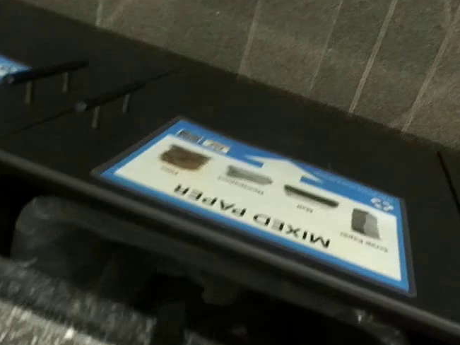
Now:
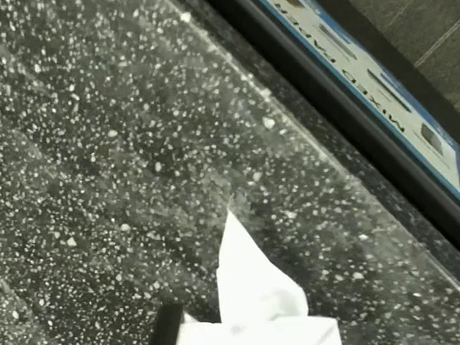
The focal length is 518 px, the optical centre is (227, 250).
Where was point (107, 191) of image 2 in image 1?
out of view
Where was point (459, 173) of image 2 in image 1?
[400, 249]
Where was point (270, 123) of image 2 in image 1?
out of view
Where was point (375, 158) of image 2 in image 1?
[307, 288]
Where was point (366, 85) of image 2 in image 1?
[281, 211]
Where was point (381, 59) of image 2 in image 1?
[303, 148]
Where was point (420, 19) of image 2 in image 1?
[336, 72]
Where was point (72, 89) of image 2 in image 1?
out of view
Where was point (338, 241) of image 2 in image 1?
out of view
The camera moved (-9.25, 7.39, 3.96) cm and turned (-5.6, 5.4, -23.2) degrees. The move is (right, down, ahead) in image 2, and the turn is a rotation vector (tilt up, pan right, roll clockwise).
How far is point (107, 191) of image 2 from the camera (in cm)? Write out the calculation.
Match in image 1: out of view, so can't triangulate
Depth by eye ≈ 26.3 cm
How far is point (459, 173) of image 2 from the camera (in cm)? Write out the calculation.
Match in image 1: (400, 249)
Lens distortion: small
Corrected for the turn = (400, 249) rotated by (5.6, -5.4, 23.2) degrees = (345, 257)
Disparity in x = 345 - 459 = -114 px
Pixels from centre = 345 - 227 = 118 px
Depth = (focal length · move right - pixels from centre · move ahead) / disparity = (518 · (-9.25) - 118 · 3.96) / (-114) = (-4791.5 - 467.28) / (-114) = -5258.78 / (-114) = 46.1 cm
